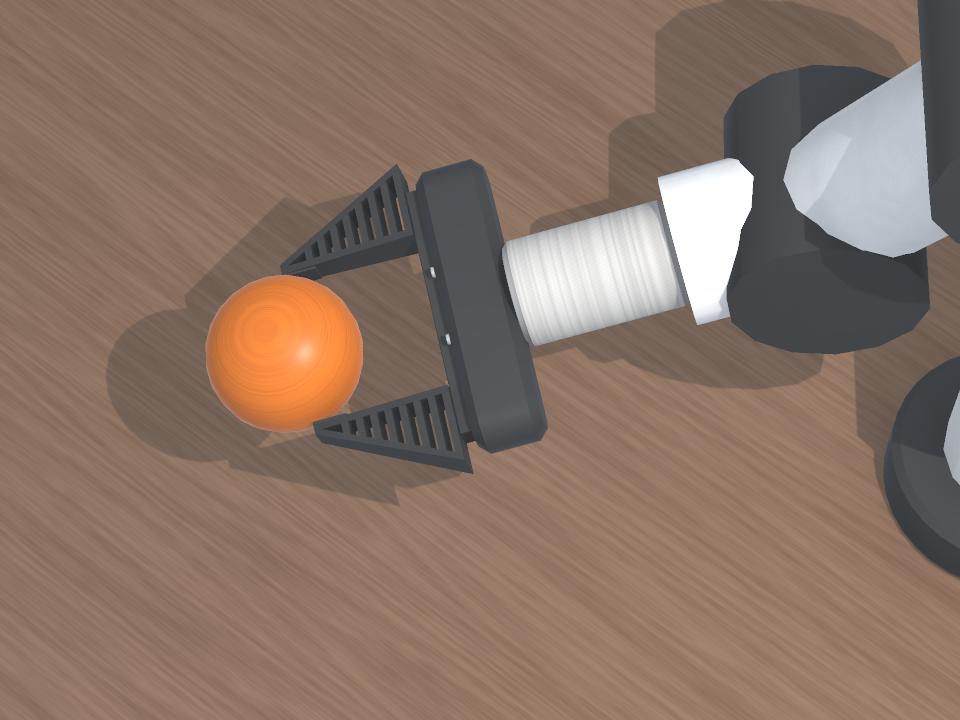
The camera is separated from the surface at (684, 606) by 1.4m.
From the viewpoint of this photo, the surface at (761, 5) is 1.6m away.
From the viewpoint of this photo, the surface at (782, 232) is 1.2m away.
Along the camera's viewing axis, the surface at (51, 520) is 1.4m out.
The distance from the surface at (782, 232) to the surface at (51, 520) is 0.4m.
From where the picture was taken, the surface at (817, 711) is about 1.3m away.
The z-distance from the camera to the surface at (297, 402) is 1.3m.
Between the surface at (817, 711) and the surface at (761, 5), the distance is 0.4m.
